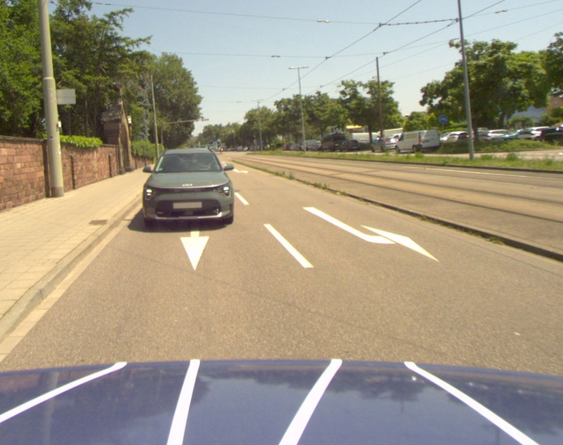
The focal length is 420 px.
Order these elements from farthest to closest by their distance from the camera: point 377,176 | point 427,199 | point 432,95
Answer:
point 432,95 > point 377,176 > point 427,199

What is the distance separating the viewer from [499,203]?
11.0 meters

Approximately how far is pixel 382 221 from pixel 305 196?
4.78m

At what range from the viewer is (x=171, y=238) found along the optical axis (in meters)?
7.80

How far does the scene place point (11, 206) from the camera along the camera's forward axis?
396 inches

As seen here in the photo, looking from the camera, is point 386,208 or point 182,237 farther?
point 386,208

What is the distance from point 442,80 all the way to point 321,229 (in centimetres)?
3507

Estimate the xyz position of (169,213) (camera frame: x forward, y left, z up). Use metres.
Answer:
(7.48, 2.09, 0.15)

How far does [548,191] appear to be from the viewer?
41.0ft

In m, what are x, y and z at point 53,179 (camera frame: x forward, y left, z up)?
(12.41, 7.43, 1.31)

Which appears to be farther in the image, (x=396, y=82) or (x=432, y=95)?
(x=396, y=82)

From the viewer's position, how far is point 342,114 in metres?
63.4

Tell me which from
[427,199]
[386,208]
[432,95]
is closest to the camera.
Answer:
[386,208]

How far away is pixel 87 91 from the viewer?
76.8ft

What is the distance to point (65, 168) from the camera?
571 inches

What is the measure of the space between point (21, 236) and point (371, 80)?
51.5 meters

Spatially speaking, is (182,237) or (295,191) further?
(295,191)

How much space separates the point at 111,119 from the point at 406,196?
19.1m

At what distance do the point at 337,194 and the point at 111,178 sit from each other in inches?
570

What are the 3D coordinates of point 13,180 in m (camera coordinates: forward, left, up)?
(10.22, 7.35, 1.02)

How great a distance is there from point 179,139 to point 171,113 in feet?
26.5

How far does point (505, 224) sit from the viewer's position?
8.57 m

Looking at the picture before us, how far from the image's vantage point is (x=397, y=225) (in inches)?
359
